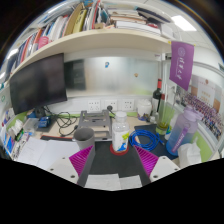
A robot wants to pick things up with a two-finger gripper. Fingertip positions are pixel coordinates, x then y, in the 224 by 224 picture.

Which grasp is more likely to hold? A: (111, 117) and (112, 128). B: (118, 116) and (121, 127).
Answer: B

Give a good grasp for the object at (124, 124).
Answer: [[108, 121], [131, 119]]

